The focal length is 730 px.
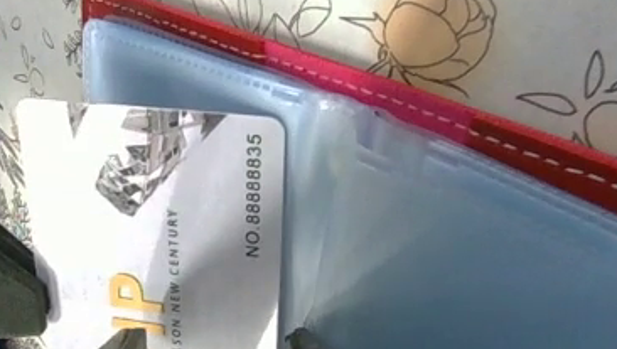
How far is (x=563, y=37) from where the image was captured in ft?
0.338

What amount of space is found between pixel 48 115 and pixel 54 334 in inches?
2.06

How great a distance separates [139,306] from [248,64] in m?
0.055

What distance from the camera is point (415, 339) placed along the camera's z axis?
12.0 cm

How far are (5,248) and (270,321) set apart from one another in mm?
59

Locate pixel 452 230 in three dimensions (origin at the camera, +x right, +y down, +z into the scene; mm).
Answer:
(21, 8, 111)

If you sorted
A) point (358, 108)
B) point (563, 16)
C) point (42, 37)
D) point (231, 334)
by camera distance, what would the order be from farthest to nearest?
point (42, 37)
point (231, 334)
point (358, 108)
point (563, 16)

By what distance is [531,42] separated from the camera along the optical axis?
0.348ft

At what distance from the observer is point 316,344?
0.410 feet

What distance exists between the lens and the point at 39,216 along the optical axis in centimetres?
14.5

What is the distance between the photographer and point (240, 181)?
5.33 inches

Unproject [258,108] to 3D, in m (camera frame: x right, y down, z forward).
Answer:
(-0.009, -0.012, 0.134)

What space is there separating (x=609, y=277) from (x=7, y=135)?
0.191 meters

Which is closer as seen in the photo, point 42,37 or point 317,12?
point 317,12

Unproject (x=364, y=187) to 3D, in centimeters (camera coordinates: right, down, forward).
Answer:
(0.9, 0.2, 12.2)

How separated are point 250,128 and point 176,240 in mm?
28

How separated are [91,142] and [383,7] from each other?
59 mm

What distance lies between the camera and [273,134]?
131 mm

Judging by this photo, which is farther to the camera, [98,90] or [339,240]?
[98,90]

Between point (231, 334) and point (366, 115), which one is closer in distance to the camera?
point (366, 115)

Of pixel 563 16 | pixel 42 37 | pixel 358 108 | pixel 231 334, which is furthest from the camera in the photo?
pixel 42 37

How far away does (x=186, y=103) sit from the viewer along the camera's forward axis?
0.475 ft

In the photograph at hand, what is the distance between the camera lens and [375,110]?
0.121m
